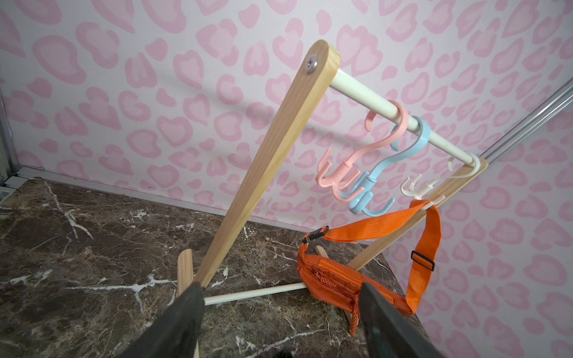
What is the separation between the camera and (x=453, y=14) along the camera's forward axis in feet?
1.367

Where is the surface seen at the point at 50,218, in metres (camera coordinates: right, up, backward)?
(-0.444, -0.073, -0.386)

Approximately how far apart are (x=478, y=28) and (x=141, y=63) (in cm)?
70.6

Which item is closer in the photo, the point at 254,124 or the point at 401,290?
the point at 254,124

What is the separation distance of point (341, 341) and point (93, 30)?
780 millimetres

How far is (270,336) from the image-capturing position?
1.408ft

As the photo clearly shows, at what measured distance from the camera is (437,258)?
74.4cm

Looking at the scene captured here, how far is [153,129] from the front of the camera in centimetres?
44.5

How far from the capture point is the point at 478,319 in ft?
2.016

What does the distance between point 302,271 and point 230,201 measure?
0.282 m

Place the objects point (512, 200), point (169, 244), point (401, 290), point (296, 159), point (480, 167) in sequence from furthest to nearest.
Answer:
1. point (401, 290)
2. point (512, 200)
3. point (296, 159)
4. point (169, 244)
5. point (480, 167)

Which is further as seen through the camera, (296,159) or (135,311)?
(296,159)

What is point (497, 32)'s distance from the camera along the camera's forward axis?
1.488ft

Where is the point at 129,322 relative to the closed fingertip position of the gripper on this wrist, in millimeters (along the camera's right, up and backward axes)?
(-256, -179, -244)

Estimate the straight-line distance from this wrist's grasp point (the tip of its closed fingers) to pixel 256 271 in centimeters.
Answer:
46.3

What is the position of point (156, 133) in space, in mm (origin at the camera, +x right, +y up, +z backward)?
(-278, 95, -452)

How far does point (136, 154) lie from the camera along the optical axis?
473mm

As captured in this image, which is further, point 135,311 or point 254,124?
point 254,124

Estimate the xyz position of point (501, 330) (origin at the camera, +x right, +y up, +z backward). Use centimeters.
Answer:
(63.3, -40.5, -57.1)

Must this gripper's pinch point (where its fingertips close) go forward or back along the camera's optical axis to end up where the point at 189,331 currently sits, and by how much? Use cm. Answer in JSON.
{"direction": "back", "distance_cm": 1.7}

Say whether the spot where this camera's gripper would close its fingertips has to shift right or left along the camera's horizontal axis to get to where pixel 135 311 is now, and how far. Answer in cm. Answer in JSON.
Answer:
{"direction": "left", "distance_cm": 25.4}

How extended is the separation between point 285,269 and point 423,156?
55.0 centimetres

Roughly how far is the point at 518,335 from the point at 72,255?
1075 mm

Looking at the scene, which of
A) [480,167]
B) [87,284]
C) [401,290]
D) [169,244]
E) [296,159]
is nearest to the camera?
[87,284]

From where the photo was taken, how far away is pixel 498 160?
658 mm

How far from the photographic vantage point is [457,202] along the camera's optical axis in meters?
0.730

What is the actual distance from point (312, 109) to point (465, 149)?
0.774 m
